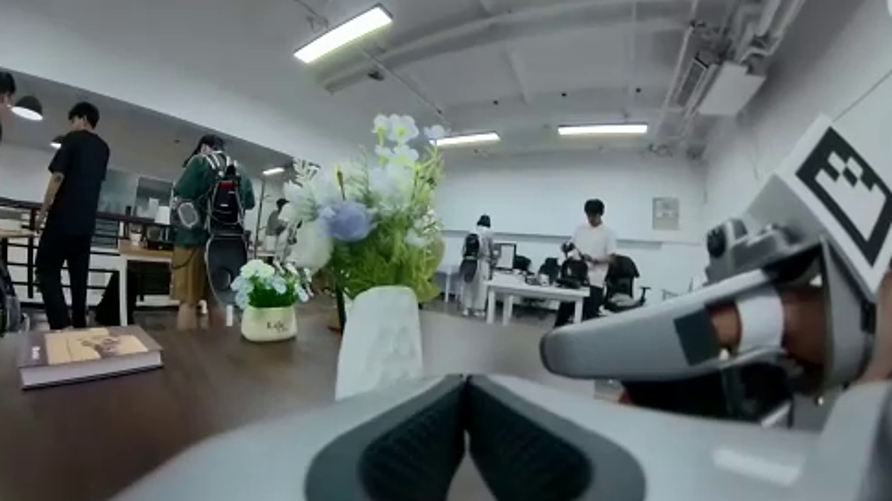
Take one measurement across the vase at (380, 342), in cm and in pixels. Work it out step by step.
Actual size ≈ 6.1 cm
Edges: (341, 342), (421, 342)
Apparent size = 421 - 341 = 80 px
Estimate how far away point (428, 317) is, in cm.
96.9
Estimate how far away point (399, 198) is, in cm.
20.9
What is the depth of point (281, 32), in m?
2.716
